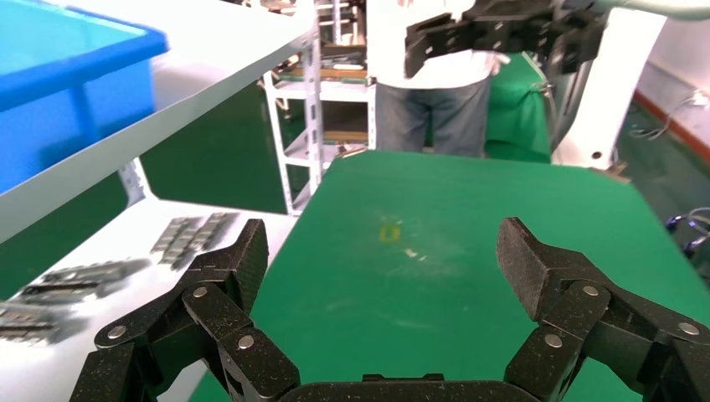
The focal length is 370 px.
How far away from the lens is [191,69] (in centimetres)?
40.0

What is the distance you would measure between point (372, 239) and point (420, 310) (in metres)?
0.136

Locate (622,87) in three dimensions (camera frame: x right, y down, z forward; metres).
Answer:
(1.024, -0.453, 1.386)

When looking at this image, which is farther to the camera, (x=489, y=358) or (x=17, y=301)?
(x=17, y=301)

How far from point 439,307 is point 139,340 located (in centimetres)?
39.2

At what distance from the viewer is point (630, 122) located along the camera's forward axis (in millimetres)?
2535

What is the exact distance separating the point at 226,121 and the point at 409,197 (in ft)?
7.324

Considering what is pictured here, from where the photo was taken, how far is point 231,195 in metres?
1.841

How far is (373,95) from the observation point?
124.0 cm

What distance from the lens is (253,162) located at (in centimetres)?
209.2

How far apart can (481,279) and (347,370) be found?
215 mm

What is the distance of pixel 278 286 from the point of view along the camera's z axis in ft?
1.527

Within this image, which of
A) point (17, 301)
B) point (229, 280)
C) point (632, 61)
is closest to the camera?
point (229, 280)

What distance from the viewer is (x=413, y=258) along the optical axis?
1.663 ft

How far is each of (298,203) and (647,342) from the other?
1.602m

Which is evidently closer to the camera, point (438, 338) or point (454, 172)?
point (438, 338)

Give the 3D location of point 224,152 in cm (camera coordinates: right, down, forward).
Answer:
(-78.8, -31.6, 218.6)

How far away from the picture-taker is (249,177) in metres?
1.978

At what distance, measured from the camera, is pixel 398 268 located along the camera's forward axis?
1.612ft

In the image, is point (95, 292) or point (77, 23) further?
point (95, 292)

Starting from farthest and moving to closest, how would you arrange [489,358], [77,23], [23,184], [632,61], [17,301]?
1. [632,61]
2. [17,301]
3. [489,358]
4. [77,23]
5. [23,184]

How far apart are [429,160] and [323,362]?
1.513 feet

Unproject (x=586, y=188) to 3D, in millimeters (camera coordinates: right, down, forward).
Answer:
(411, -30, 644)
